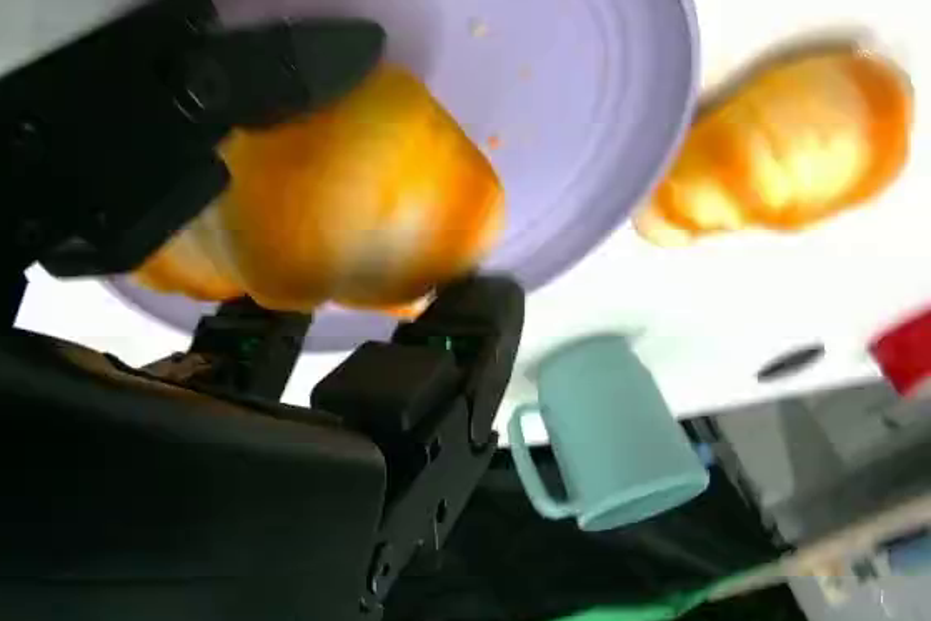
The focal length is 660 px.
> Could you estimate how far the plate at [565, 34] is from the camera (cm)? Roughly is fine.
20 centimeters
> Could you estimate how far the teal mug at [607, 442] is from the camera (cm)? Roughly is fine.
36 centimeters
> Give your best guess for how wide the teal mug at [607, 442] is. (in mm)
96 millimeters
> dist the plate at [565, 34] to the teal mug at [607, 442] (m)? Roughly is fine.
0.24 meters
